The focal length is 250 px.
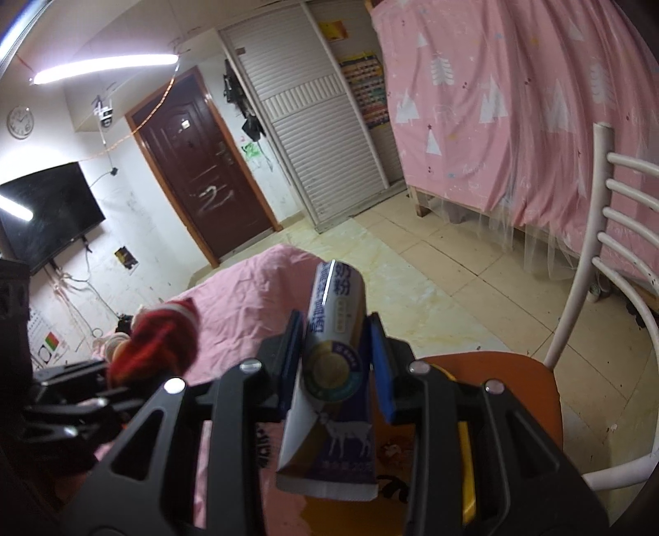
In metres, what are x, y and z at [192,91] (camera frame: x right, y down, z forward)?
(-1.408, -1.679, 1.823)

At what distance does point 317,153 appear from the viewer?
1.896 m

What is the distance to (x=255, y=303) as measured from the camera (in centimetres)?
28.5

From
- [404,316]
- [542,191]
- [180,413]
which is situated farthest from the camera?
[404,316]

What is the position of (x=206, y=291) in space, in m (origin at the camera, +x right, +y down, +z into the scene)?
(-0.204, 0.050, 0.367)

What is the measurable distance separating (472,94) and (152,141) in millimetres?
2734

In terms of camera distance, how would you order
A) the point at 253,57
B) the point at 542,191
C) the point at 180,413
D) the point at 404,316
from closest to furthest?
the point at 180,413
the point at 542,191
the point at 404,316
the point at 253,57

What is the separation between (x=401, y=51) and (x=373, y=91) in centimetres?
82.9

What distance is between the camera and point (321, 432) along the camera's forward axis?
0.084 meters

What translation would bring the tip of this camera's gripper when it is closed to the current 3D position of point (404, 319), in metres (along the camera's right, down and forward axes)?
(0.324, 0.238, 0.989)

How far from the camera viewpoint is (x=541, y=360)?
640 mm

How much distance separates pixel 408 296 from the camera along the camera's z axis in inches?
48.21

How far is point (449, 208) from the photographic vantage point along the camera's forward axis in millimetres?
1475

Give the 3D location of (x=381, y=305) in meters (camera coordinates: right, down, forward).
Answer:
(0.238, 0.230, 1.256)

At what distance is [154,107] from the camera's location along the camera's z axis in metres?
1.733

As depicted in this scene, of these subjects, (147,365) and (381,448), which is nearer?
(147,365)

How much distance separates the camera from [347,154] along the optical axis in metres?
1.971

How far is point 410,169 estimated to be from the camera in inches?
60.18

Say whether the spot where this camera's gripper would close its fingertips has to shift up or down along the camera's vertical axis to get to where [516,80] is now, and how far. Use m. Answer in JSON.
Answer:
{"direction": "up", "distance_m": 0.728}

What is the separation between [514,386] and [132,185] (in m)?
3.081

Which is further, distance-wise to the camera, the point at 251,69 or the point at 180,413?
the point at 251,69

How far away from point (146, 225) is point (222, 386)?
271.4cm

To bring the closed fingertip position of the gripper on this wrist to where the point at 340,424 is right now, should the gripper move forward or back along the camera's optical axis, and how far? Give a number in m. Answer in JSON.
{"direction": "back", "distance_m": 0.044}

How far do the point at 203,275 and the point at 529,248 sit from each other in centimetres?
289.2

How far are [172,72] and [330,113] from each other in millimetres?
1687

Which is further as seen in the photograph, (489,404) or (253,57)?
(253,57)

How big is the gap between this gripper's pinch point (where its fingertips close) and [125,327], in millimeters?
489
